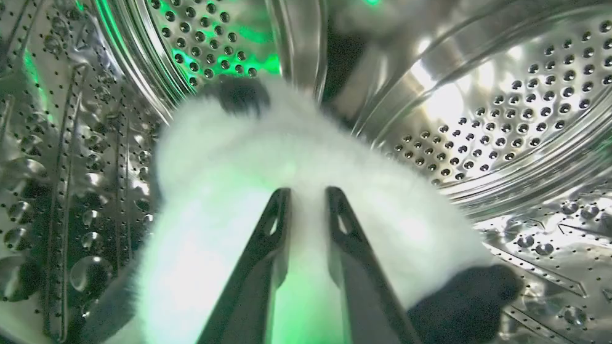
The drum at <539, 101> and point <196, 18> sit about 35 centimetres from each other.
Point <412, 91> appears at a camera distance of 30 centimetres.
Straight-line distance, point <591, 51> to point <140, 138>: 42 centimetres.
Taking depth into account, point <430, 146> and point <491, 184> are 8 centimetres apart.
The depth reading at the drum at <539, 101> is 28 centimetres.
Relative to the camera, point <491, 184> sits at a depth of 31 centimetres.
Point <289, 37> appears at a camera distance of 29 centimetres.
